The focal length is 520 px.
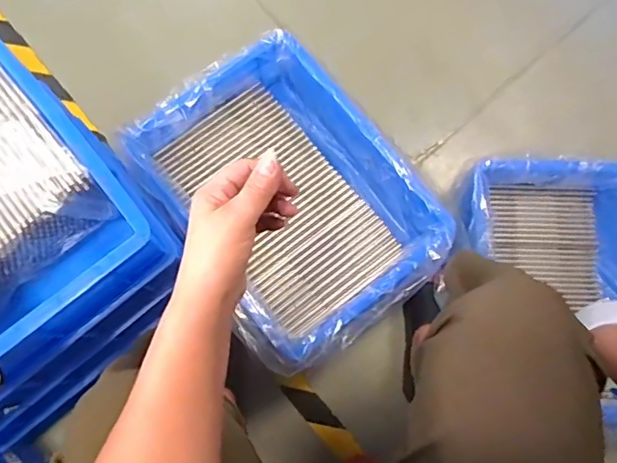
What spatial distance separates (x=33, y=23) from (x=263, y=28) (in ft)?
1.48

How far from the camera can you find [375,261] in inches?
29.43

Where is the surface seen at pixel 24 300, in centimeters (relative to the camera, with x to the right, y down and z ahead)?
(-32.1, 7.8, 58.3)

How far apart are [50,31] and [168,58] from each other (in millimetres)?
250

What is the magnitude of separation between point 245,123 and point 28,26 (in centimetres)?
55.4

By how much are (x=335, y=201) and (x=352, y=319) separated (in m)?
0.19

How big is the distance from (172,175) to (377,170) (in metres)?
0.31

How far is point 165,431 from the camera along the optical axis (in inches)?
13.98

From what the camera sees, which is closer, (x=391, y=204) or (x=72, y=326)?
(x=72, y=326)

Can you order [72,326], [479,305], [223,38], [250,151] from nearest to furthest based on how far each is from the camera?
[479,305] → [72,326] → [250,151] → [223,38]

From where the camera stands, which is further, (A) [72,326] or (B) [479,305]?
(A) [72,326]

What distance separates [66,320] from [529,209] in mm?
737

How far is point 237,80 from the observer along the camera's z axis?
794 millimetres

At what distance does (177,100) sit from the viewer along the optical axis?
75.1 cm

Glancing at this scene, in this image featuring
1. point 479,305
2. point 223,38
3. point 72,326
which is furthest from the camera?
point 223,38

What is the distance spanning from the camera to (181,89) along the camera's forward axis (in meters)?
0.77

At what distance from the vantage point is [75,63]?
0.99 metres

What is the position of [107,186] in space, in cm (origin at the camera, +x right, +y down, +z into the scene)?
(-20.4, -4.6, 52.3)

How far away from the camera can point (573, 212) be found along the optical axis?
2.960ft

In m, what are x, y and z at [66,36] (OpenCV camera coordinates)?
(-0.473, -0.381, 1.006)

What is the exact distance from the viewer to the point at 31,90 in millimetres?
547

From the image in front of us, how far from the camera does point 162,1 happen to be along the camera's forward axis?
1.00 m

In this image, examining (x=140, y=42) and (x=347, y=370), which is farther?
(x=140, y=42)
